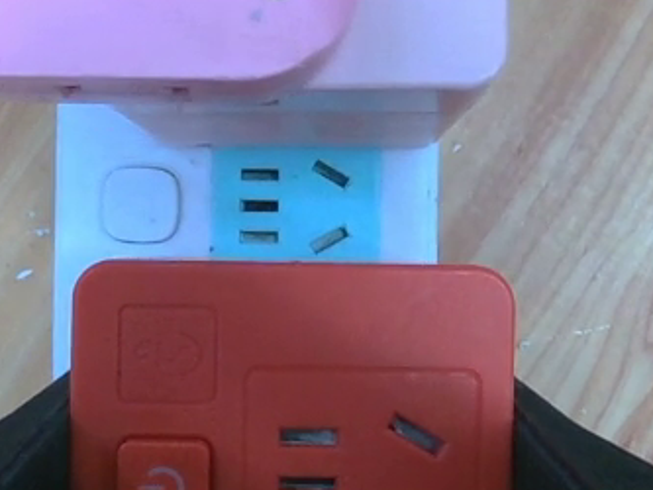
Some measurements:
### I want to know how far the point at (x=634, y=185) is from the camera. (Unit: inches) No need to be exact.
8 in

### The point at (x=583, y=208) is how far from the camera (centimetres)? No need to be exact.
20 cm

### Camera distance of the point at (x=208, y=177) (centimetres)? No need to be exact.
17 cm

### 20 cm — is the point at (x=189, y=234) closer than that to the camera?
yes

